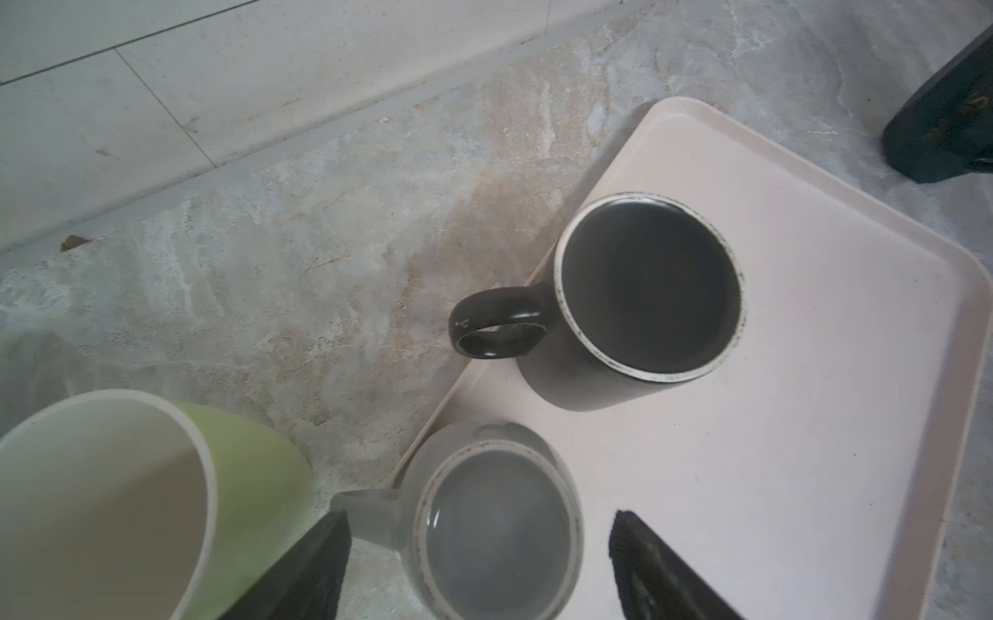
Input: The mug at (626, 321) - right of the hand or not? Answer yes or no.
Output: Yes
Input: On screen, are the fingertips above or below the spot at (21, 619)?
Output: Above
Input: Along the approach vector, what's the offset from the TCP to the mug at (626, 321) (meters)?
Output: About 0.061 meters
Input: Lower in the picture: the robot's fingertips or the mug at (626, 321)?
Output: The robot's fingertips
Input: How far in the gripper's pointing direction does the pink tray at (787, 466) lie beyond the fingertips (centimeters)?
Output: About 9.3 centimeters
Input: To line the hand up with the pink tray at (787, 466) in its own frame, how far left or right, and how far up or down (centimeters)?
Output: Right 19.4 centimeters, down 7.9 centimeters
